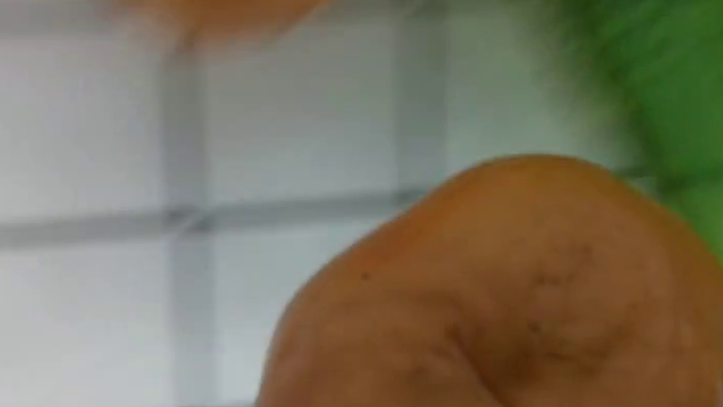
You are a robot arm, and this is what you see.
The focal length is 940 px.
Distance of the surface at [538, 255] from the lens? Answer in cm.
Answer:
9.8 cm
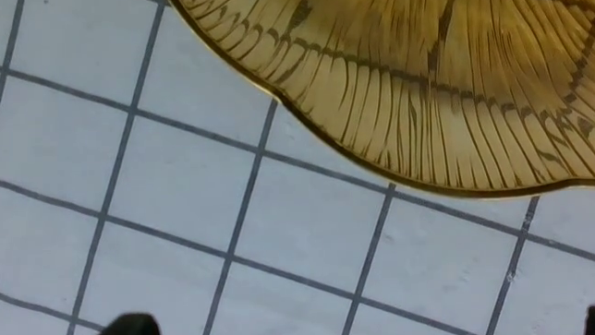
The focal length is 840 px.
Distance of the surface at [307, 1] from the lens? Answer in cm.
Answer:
28.6 cm
